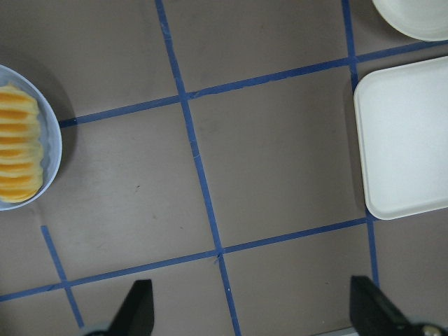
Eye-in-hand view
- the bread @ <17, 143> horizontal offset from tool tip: Left: 27.8 cm
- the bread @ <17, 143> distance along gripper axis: 25.9 cm
